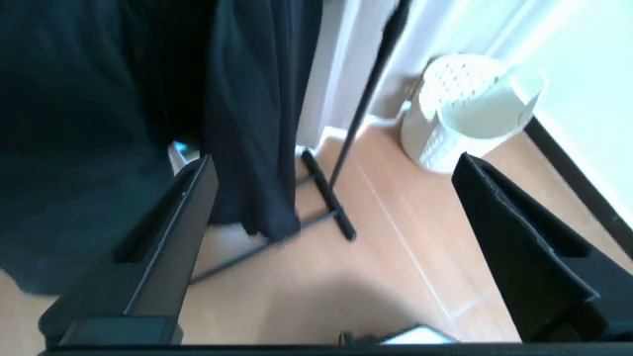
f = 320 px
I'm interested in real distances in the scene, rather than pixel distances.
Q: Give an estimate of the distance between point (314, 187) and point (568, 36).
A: approx. 108.7 cm
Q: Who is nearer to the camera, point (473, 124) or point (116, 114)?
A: point (116, 114)
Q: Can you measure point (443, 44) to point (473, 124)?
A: approx. 40.3 cm
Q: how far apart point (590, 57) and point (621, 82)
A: approx. 13.0 cm
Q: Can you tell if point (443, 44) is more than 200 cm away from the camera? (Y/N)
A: N
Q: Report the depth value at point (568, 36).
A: approx. 116.5 cm
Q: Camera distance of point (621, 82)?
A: approx. 107.9 cm
